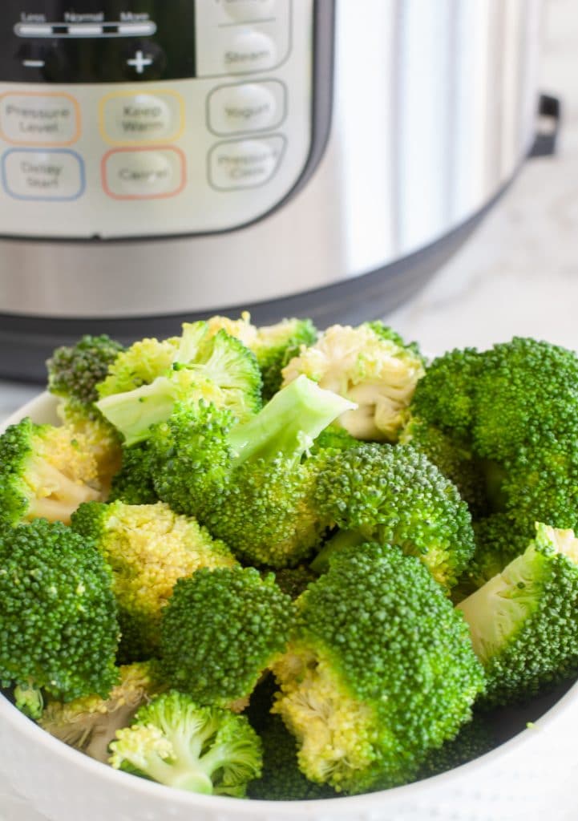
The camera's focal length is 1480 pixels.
Given the broccoli floret at x=374, y=670 and the button at x=143, y=173, the farther one from the lens is the button.
The longest side of the button at x=143, y=173 is approximately 25 millimeters.
The breadth of the broccoli stem at x=288, y=422 is about 16 millimeters.
